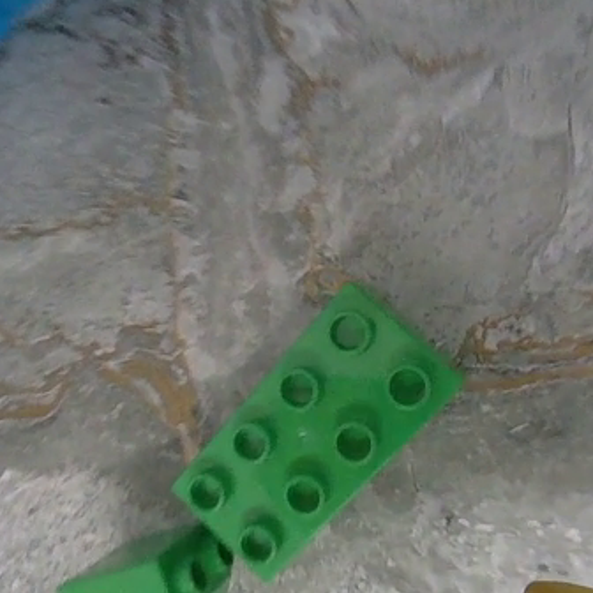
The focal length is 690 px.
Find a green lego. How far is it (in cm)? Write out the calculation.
Position in the image: (359, 385)
Edges: (216, 533), (410, 328)
Span in the image = √((410 − 216)² + (533 − 328)²) = 282 px
Physical span ≈ 6.3 cm
Distance = focal length × physical span / span in the image = 690 × 6.3 / 282 = 15.4 cm
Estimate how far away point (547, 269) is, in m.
0.148
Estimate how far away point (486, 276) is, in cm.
15.2
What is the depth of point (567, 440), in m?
0.149
